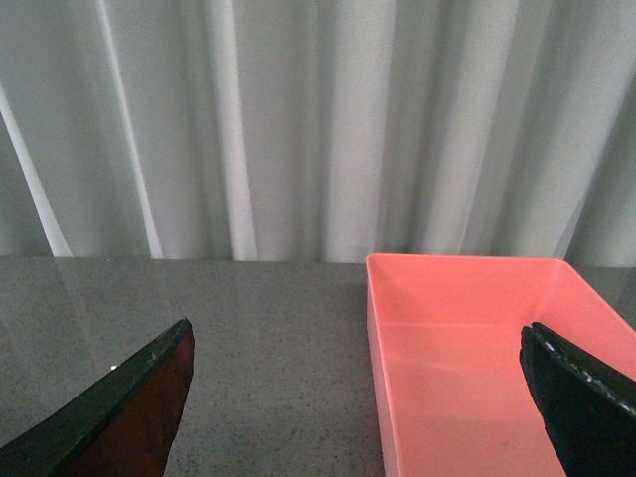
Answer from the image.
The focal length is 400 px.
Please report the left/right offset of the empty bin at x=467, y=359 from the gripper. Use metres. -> That's 0.172 m to the right.
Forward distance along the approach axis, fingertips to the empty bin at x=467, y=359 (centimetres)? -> Estimated 26.7 cm.
